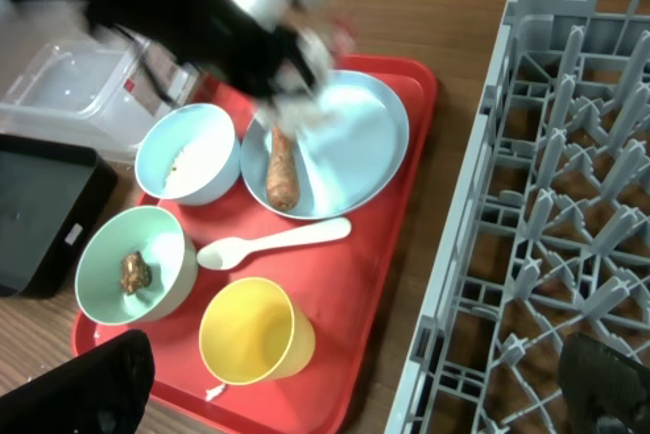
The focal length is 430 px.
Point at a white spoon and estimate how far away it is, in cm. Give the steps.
Pixel: (274, 239)
Opposite edges: (198, 261), (350, 223)
Size in pixels = √((350 - 198)² + (261 - 223)²) = 157 px
Real size ≈ 15.9 cm
Distance from the camera = focal length · real size / size in pixels = 430 · 15.9 / 157 = 43.5 cm
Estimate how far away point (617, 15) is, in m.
0.388
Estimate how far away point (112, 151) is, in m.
0.508
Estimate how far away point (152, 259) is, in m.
0.451
